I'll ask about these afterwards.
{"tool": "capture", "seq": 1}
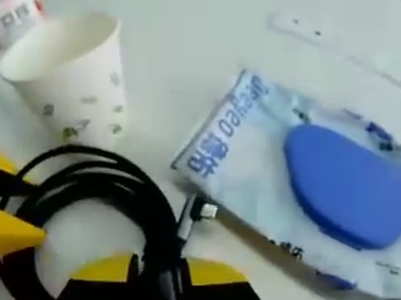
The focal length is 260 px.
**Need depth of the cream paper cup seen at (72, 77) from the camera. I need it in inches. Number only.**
4.2

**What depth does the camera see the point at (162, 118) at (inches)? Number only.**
7.3

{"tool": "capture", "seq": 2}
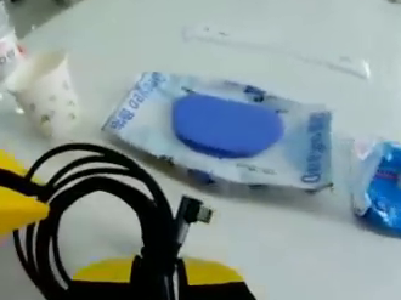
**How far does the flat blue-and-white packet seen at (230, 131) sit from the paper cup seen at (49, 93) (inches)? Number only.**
6.8

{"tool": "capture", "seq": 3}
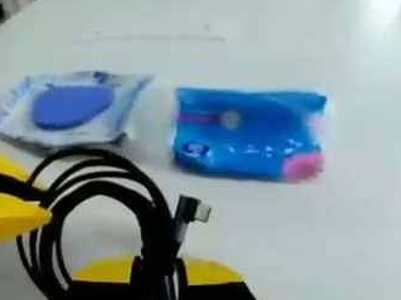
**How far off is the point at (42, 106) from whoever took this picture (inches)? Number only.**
10.3

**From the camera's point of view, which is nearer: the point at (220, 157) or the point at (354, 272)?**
point at (354, 272)

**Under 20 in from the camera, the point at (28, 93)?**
Yes

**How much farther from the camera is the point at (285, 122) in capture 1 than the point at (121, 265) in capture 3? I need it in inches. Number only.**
3.2

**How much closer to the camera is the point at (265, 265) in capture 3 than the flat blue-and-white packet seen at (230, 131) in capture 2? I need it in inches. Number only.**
2.6

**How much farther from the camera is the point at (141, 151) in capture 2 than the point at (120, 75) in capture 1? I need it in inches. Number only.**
4.0

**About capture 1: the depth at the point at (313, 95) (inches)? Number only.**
8.0

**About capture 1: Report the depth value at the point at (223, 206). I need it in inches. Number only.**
5.2

